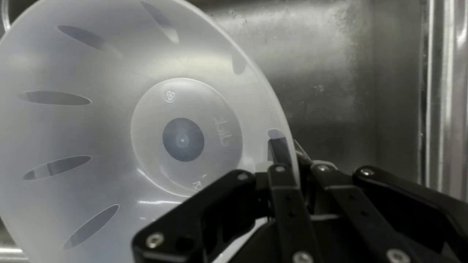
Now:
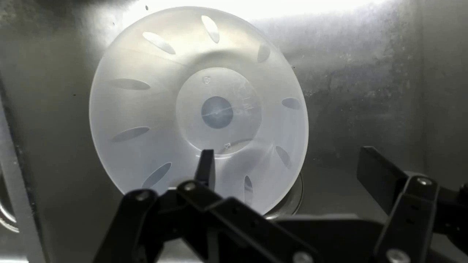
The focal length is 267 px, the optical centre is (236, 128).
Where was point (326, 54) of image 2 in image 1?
[303, 85]
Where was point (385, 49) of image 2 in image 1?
[351, 83]
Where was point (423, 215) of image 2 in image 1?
on the gripper
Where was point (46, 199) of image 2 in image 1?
hidden
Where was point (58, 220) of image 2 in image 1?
hidden
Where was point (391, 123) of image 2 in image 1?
[355, 143]
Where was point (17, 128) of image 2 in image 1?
hidden
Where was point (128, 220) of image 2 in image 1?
on the gripper
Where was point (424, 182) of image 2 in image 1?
on the gripper
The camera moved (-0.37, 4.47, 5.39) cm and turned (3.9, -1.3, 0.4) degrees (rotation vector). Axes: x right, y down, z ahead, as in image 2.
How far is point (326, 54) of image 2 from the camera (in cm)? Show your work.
Match in image 1: (303, 85)
Lens distortion: small
Corrected for the turn = (303, 85) rotated by (-3.9, 1.3, -0.4) degrees = (309, 103)
Parallax in y = 103 − 54 = 49 px
Pixels from centre = 103 − 128 = -25 px
Depth = (focal length × move down − pixels from centre × move ahead) ÷ parallax = (267 × 4.47 − (-25) × 5.39) ÷ 49 = (1193.49 − (-134.75)) ÷ 49 = 1328.24 ÷ 49 = 27.1 cm
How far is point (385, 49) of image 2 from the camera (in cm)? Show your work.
Match in image 1: (351, 83)
Lens distortion: small
Corrected for the turn = (351, 83) rotated by (-3.9, 1.3, -0.4) degrees = (357, 100)
Parallax in y = 100 − 49 = 51 px
Pixels from centre = 100 − 128 = -28 px
Depth = (focal length × move down − pixels from centre × move ahead) ÷ parallax = (267 × 4.47 − (-28) × 5.39) ÷ 51 = (1193.49 − (-150.92)) ÷ 51 = 1344.41 ÷ 51 = 26.4 cm
